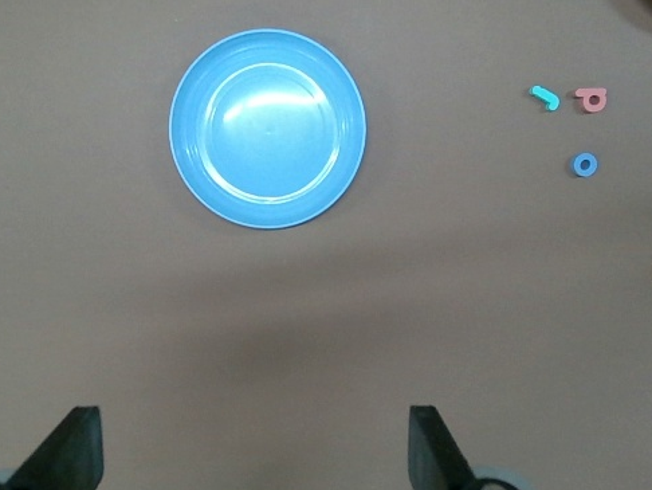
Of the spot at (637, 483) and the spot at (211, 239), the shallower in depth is the spot at (211, 239).
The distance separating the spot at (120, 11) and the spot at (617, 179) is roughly 21.8 inches.
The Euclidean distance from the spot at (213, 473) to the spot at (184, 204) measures 12.2 inches.
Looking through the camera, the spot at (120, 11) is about 19.9 inches away.
